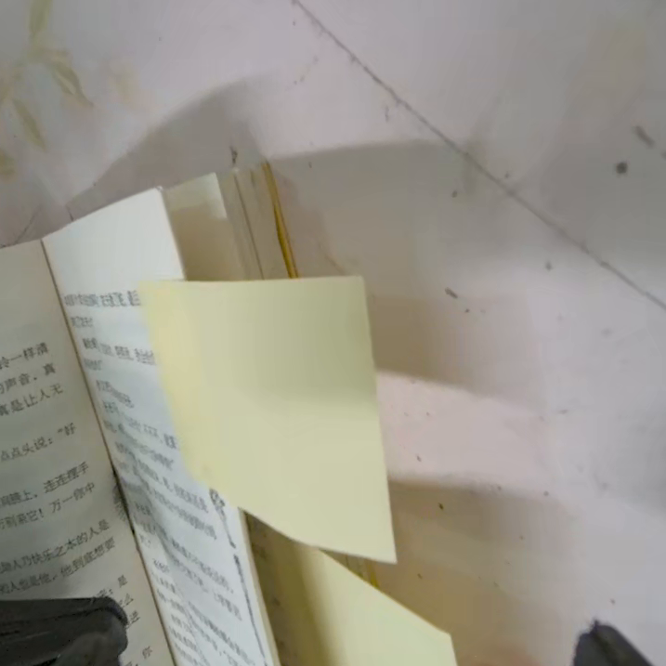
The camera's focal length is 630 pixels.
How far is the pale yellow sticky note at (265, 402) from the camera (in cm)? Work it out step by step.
Real span ≈ 5.3 cm
Endpoints: (251, 281), (280, 530)
Span in the image = sqrt((280 - 251)^2 + (530 - 281)^2) = 251 px
Depth = focal length * real span / span in the image = 630 * 5.3 / 251 = 13.3 cm
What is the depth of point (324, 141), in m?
0.141
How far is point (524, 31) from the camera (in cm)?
10.4
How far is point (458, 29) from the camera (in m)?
0.112
